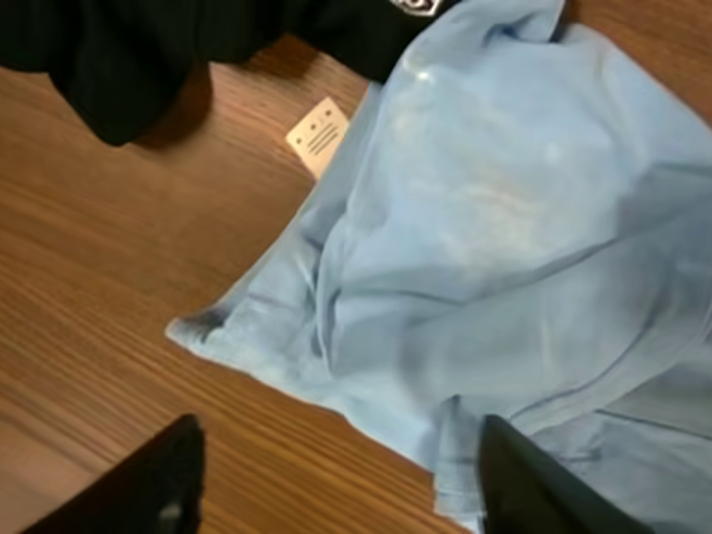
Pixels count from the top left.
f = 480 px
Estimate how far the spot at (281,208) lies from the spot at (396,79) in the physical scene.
~8.0 centimetres.
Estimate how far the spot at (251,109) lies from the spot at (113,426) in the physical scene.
~20.5 centimetres.
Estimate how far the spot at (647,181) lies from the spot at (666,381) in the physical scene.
~8.2 centimetres.
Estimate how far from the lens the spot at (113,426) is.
~28.1 centimetres.
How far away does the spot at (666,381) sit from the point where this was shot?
~19.8 centimetres.
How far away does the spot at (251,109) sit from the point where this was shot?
~20.8 centimetres.
